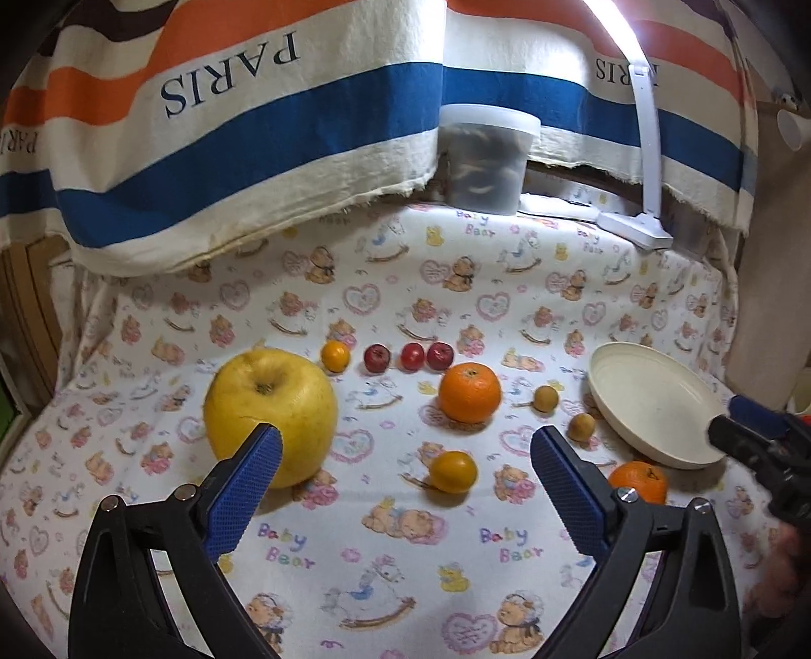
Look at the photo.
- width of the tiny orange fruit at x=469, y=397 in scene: 4.9 centimetres
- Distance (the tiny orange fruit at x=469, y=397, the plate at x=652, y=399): 22.6 centimetres
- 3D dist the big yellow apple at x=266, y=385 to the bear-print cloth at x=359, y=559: 11.3 centimetres
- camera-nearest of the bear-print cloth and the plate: The bear-print cloth
